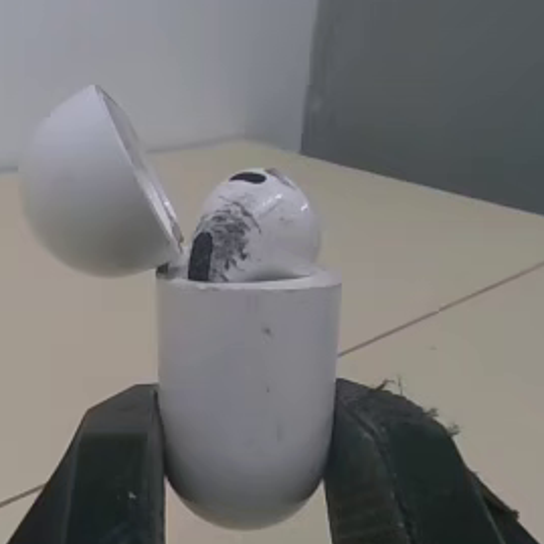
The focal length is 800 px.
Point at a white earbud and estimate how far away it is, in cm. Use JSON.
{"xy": [257, 223], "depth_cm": 8.2}
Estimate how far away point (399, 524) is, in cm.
6.6
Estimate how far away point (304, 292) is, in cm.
7.8
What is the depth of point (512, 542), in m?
0.065
